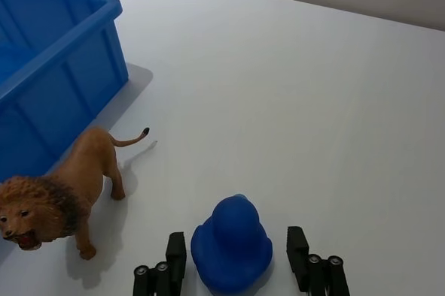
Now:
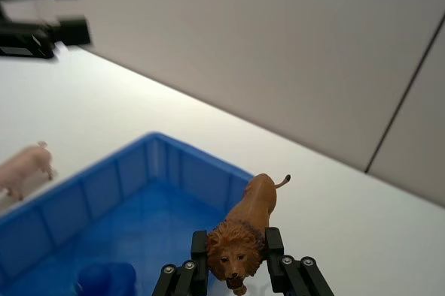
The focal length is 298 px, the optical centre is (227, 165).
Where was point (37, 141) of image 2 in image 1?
out of view
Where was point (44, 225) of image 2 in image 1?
out of view
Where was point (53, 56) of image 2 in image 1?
out of view
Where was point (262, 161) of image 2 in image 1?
[147, 5]
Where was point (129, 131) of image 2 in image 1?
out of view
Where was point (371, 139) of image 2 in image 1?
out of view
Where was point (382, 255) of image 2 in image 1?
[294, 72]
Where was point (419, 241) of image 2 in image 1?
[339, 52]
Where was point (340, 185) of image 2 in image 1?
[247, 13]
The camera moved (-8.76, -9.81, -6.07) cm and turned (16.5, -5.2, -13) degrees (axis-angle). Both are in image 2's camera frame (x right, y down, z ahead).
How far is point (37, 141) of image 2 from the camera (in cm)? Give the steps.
In image 1: out of view, so can't triangulate
Depth ≈ 47.1 cm
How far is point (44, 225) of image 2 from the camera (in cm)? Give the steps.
In image 1: out of view, so can't triangulate
Depth ≈ 29.0 cm
